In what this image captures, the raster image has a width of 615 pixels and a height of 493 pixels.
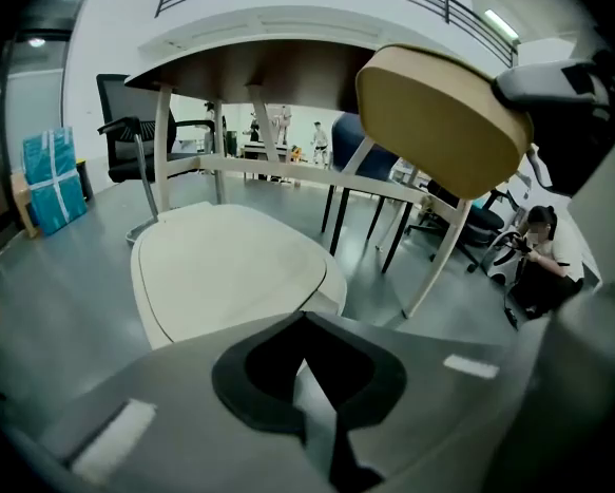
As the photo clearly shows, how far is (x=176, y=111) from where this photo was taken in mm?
2013

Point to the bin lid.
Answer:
(228,268)

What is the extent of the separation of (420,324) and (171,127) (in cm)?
171.5

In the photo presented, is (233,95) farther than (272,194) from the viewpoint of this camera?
No

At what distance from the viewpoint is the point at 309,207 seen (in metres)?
1.390

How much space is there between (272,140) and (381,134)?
484 mm

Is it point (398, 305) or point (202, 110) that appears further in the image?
point (202, 110)

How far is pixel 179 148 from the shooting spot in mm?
2160

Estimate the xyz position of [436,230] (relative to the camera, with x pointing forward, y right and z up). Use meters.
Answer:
(1.318, 1.260, 0.140)

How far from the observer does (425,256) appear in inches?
39.98

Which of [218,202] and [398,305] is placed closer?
[398,305]

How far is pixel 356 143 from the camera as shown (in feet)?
2.423

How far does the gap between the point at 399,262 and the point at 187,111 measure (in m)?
4.682

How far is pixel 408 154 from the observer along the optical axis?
143 mm

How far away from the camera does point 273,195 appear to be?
1.512m

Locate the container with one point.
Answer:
(442, 119)

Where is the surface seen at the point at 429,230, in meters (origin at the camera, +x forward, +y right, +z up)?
(1.312, 1.171, 0.138)

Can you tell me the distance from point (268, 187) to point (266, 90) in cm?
134.3

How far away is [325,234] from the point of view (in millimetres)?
1050
